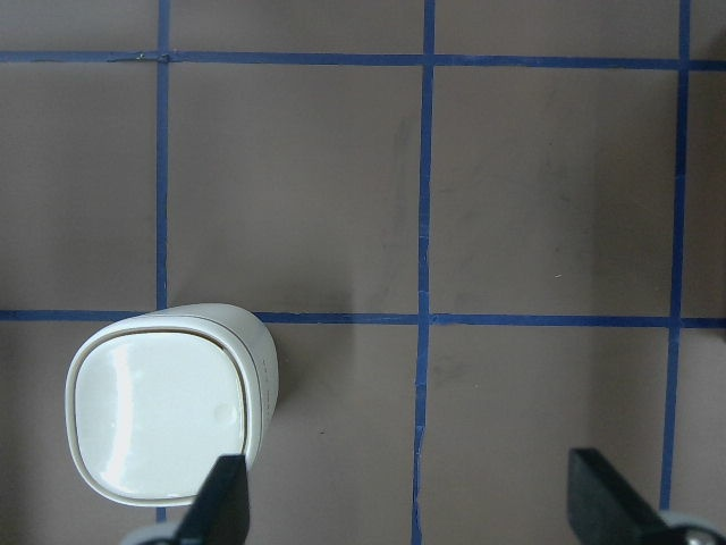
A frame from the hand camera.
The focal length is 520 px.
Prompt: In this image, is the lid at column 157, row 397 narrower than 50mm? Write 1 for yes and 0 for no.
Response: 0

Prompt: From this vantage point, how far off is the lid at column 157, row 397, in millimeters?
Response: 356

